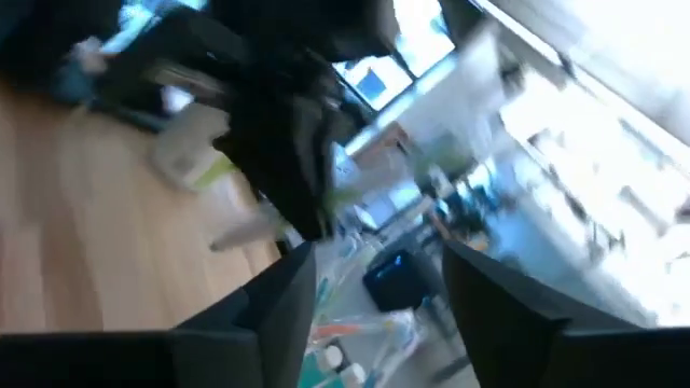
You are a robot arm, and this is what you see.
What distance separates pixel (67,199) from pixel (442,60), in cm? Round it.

approx. 506 centimetres

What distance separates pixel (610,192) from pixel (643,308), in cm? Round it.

approx. 128 centimetres

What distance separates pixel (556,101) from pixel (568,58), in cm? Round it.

approx. 100 centimetres

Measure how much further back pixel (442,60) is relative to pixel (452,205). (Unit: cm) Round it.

approx. 111 centimetres

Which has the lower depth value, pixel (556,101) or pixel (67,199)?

pixel (67,199)

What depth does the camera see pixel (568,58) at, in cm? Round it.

approx. 319 centimetres

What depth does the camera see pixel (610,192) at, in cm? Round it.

approx. 383 centimetres

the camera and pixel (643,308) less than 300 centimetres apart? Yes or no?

no

